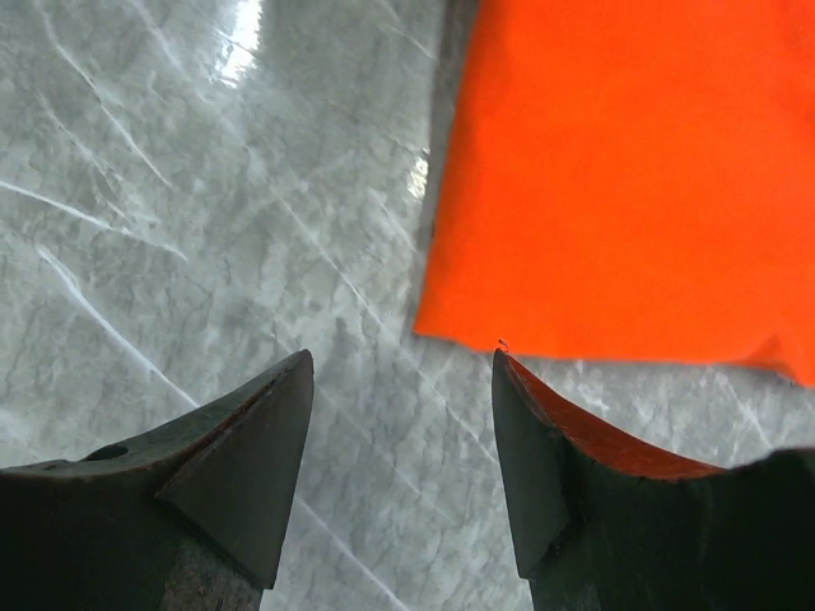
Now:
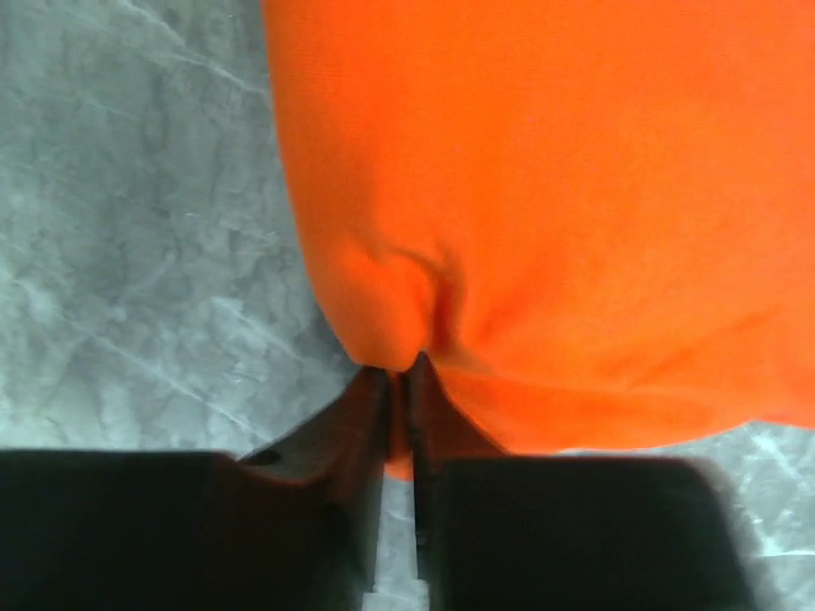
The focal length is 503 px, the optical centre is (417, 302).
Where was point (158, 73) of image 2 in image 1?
[379, 35]
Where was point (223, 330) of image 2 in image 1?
[368, 215]
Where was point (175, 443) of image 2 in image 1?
[306, 303]
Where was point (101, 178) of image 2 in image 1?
[325, 91]
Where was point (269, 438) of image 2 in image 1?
[375, 314]
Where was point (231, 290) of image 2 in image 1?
[382, 185]
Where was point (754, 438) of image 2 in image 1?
[740, 406]
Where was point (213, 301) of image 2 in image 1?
[368, 190]
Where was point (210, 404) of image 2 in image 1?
[342, 274]
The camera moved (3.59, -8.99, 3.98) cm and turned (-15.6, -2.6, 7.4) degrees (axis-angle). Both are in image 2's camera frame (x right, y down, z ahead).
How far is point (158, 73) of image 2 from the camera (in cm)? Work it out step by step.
In image 1: (379, 35)
Lens distortion: small
With the camera's turn undone = (379, 35) rotated by (15.6, 2.6, -7.4) degrees = (345, -166)
Shift in y = -166 - 73 = -239 px
Pixels from centre = -166 - 302 = -468 px
Depth = (focal length × move down - pixels from centre × move ahead) / shift = (503 × (-8.99) - (-468) × 3.98) / (-239) = (-4521.97 - (-1862.64)) / (-239) = -2659.33 / (-239) = 11.1 cm
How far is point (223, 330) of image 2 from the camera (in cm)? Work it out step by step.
In image 1: (368, 215)
Lens distortion: small
With the camera's turn undone = (368, 215) rotated by (15.6, 2.6, -7.4) degrees = (367, 71)
Shift in y = 71 - 330 = -259 px
Pixels from centre = 71 - 302 = -231 px
Depth = (focal length × move down - pixels from centre × move ahead) / shift = (503 × (-8.99) - (-231) × 3.98) / (-259) = (-4521.97 - (-919.38)) / (-259) = -3602.59 / (-259) = 13.9 cm
